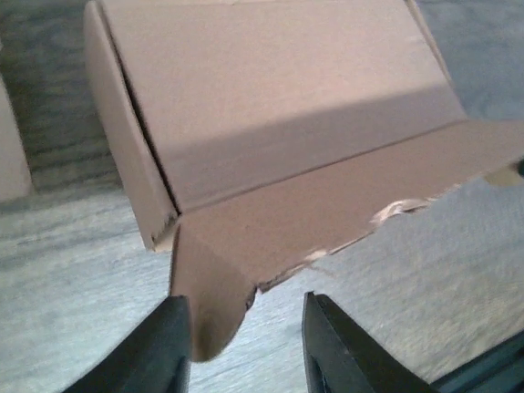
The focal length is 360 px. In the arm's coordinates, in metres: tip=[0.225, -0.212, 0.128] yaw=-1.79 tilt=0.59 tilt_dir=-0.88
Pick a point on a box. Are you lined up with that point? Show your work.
Box: pixel (281, 120)
Where the gripper would land: (247, 315)
Error right in the image: about 0.032 m
Error up in the image: about 0.062 m
Image right, in the arm's axes = (cos(yaw), sin(yaw)) = (cos(-1.79), sin(-1.79)) = (-0.217, -0.976)
Image up, in the arm's axes = (-sin(yaw), cos(yaw)) = (0.976, -0.217)
Move = error right * image right + error up * image up = 0.032 * (-0.217, -0.976) + 0.062 * (0.976, -0.217) = (0.054, -0.045) m
Target = tip + move = (0.225, -0.212) + (0.054, -0.045) = (0.279, -0.257) m
Distance to move = sqrt(0.054^2 + (-0.045)^2) = 0.070 m
Lined up (within 0.02 m)? 0.070 >= 0.02, so no
